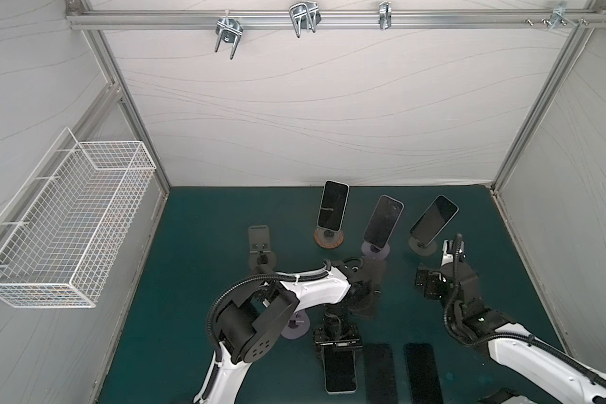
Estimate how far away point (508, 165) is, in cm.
118.3
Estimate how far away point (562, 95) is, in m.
0.97
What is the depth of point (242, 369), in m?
0.57
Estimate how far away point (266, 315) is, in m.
0.53
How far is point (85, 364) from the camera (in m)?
0.83
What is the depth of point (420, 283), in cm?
81.4
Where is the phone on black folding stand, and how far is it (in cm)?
(426, 383), 82.2 cm
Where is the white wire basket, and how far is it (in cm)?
(57, 248), 69.1 cm
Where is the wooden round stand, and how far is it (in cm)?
(329, 239), 110.0 cm
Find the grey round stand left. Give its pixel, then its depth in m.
(261, 260), 1.058 m
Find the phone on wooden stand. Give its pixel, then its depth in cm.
(337, 192), 100.8 cm
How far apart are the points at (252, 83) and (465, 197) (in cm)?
81.1
